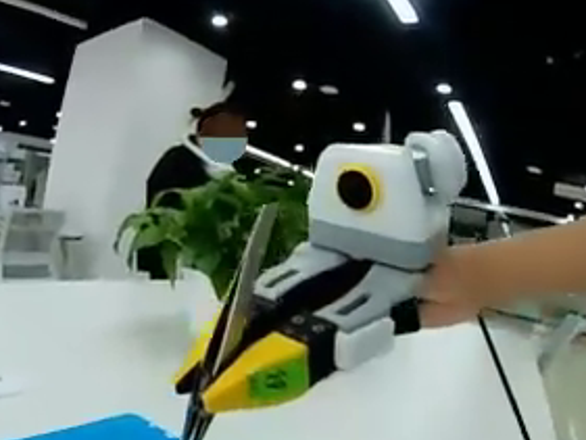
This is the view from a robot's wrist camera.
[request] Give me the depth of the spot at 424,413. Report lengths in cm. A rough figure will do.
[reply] Approximately 57cm.
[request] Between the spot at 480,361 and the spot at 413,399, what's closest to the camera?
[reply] The spot at 413,399.
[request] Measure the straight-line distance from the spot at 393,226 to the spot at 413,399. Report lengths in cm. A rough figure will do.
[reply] Approximately 51cm.
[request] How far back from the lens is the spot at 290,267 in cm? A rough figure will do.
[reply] Approximately 26cm.
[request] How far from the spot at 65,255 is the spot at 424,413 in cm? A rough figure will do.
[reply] Approximately 299cm.
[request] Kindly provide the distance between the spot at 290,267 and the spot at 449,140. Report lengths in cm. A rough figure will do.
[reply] Approximately 12cm.
